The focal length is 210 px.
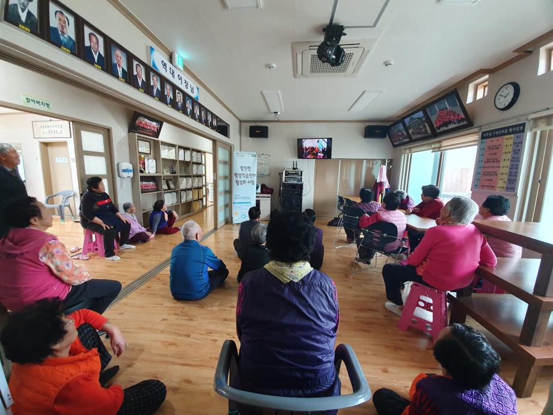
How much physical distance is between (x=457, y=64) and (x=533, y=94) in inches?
37.3

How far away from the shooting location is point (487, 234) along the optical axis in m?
1.57

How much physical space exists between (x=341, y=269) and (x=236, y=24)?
10.6 feet

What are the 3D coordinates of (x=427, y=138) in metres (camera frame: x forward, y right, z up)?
(4.47, 3.20, 1.46)

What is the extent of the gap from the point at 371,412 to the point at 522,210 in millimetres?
3091

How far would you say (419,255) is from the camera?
69.7 inches

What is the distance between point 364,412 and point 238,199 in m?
4.74

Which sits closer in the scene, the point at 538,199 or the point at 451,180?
the point at 538,199

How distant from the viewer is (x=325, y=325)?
33.2 inches

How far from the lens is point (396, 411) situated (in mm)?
1149

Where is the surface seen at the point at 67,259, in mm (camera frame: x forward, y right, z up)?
(1400, -1389, -346)

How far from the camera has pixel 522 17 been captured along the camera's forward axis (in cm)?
204

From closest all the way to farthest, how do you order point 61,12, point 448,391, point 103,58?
point 448,391
point 61,12
point 103,58

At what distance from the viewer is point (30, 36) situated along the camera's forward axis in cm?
131

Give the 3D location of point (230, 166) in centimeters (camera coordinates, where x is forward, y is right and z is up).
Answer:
(558, -122, 109)

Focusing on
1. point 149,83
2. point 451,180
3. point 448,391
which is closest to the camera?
point 448,391

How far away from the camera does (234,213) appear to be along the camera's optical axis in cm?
553

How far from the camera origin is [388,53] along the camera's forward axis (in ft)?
8.73

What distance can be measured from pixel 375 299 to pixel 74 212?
6.94 metres

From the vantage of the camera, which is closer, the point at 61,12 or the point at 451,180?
the point at 61,12

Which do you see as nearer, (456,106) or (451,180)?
(456,106)

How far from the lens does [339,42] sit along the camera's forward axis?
2422 mm

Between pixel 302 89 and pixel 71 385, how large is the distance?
4.32 meters
